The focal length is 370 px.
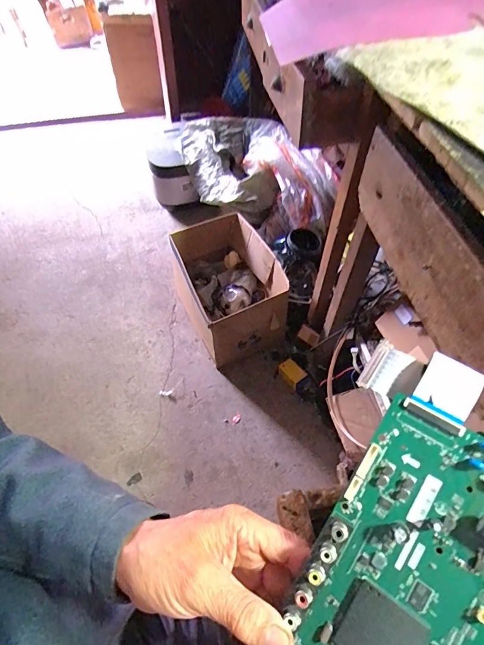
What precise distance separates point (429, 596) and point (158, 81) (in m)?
2.50

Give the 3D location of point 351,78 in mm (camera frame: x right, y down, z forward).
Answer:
(192, -426, 650)

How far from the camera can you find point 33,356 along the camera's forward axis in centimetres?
112.8

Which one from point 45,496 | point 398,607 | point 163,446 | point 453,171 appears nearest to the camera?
point 398,607

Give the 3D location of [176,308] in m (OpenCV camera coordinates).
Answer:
(-0.230, -0.049, 1.300)

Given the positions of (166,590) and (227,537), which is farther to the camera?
(227,537)

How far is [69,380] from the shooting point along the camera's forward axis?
1.10 meters

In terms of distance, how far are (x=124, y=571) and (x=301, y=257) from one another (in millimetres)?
1097

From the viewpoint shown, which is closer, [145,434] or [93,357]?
[145,434]

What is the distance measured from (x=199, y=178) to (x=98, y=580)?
134.0cm

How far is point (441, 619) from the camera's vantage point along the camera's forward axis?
0.686 feet

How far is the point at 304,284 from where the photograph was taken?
1.24 metres

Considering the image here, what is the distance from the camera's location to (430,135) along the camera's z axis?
0.40 meters

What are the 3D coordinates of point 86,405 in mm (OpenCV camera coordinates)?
(-443, 235, 1062)

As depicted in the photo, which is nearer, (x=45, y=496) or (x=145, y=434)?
(x=45, y=496)

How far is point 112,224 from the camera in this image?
1.50 m

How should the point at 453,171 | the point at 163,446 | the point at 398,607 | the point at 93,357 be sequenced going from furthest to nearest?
the point at 93,357
the point at 163,446
the point at 453,171
the point at 398,607

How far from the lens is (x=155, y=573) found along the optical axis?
0.23m

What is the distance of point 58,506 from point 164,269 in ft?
3.86

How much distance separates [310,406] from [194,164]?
97.4 cm

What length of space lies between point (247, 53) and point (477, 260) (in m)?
1.78

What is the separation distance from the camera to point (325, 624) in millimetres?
224

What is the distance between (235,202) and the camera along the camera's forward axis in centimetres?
130.6
